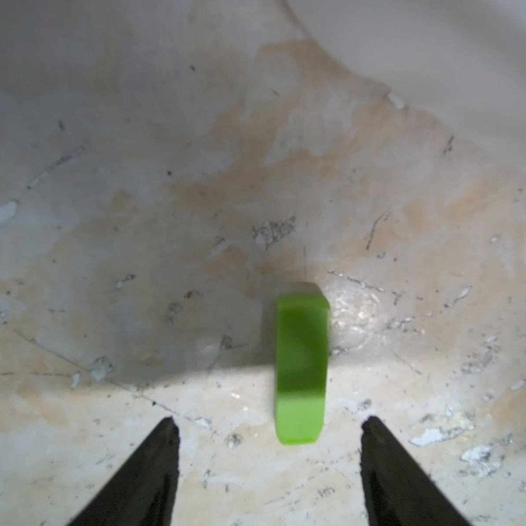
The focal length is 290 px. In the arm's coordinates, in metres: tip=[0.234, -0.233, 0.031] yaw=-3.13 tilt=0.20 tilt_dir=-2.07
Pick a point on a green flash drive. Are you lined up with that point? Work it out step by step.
Green flash drive: at (301, 364)
Where the gripper would land: (278, 401)
Offset right in the image ≈ 0.007 m
Offset up in the image ≈ 0.015 m
Image right, in the arm's axes = (cos(yaw), sin(yaw)) = (cos(-3.13), sin(-3.13)) = (-1.000, -0.012)
Image up, in the arm's axes = (-sin(yaw), cos(yaw)) = (0.012, -1.000)
Move = offset right × image right + offset up × image up = 0.007 × (-1.000, -0.012) + 0.015 × (0.012, -1.000) = (-0.007, -0.015) m
Target = tip + move = (0.234, -0.233) + (-0.007, -0.015) = (0.227, -0.248) m
Distance to move = √((-0.007)² + (-0.015)²) = 0.017 m
Lined up (within 0.02 m)? 0.017 < 0.02, so yes
